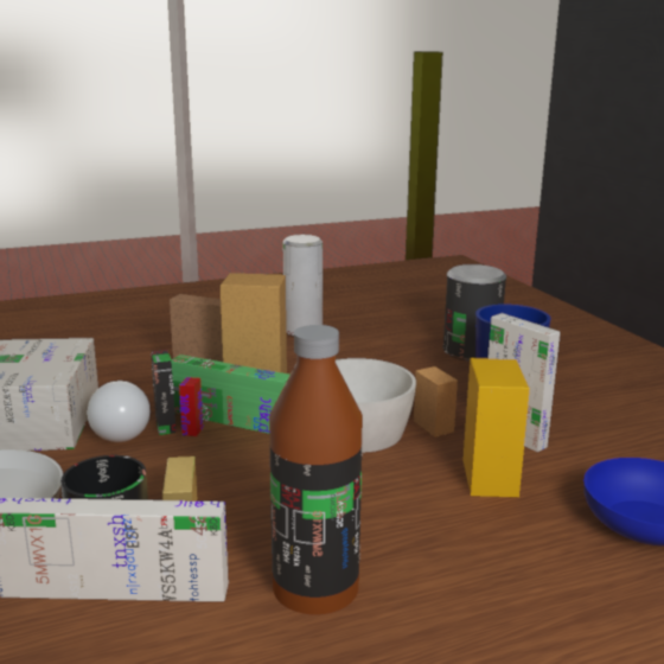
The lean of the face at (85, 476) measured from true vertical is 0°.
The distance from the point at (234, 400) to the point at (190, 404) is 4.8cm.
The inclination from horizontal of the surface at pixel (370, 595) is 0°.
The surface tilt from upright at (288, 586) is 0°.
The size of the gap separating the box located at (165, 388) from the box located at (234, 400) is 1.6cm.
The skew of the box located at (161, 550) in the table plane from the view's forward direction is 89°.
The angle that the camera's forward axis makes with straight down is 70°.
